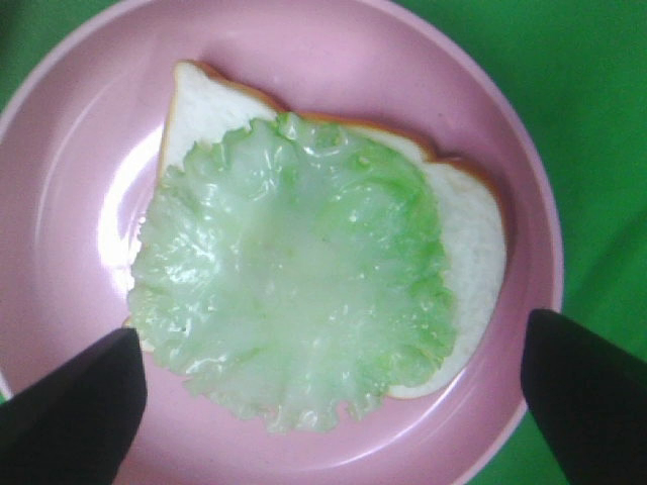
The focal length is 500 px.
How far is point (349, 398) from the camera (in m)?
0.189
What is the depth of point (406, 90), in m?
0.180
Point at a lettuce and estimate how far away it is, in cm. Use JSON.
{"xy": [293, 282], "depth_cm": 17.9}
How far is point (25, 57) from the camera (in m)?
0.193
